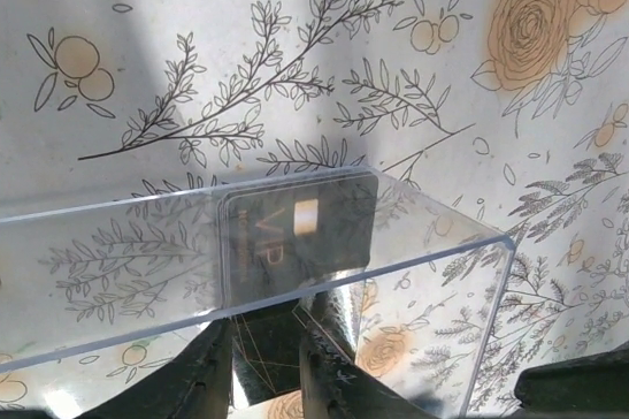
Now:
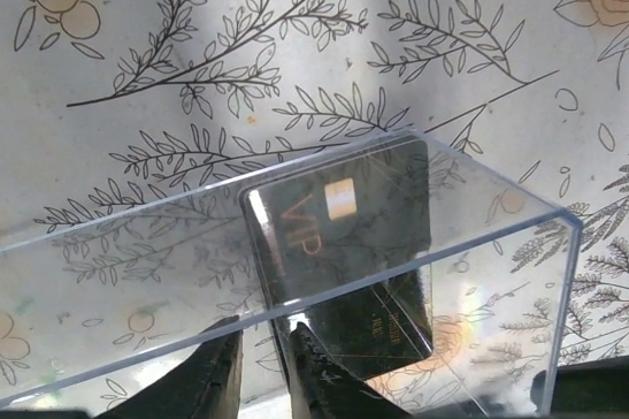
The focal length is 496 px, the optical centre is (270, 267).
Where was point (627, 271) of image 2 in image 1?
[526, 279]
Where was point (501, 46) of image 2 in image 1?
[434, 105]
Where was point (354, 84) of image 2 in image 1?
[323, 137]
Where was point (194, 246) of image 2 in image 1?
[186, 280]
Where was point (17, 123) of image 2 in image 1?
[31, 175]
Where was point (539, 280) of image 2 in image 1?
[464, 291]
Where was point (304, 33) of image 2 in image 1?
[284, 96]
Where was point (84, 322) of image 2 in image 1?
[79, 358]
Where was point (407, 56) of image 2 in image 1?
[364, 114]
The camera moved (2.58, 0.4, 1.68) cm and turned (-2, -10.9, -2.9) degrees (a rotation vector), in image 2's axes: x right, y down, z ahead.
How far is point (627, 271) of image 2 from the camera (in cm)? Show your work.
Match in image 1: (526, 279)
Lens distortion: small
Corrected for the turn = (526, 279) rotated by (2, 10.9, 2.9) degrees = (659, 279)
Parallax in x = 659 - 627 = 32 px
Pixels from centre = 659 - 270 = 389 px
Depth = (focal length * move right - pixels from centre * move ahead) / parallax = (496 * 2.58 - 389 * 1.68) / 32 = (1279.68 - 653.52) / 32 = 626.16 / 32 = 19.6 cm
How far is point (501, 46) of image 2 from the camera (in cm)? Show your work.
Match in image 1: (434, 105)
Lens distortion: small
Corrected for the turn = (434, 105) rotated by (2, 10.9, 2.9) degrees = (560, 82)
Parallax in x = 560 - 501 = 59 px
Pixels from centre = 560 - 270 = 290 px
Depth = (focal length * move right - pixels from centre * move ahead) / parallax = (496 * 2.58 - 290 * 1.68) / 59 = (1279.68 - 487.2) / 59 = 792.48 / 59 = 13.4 cm
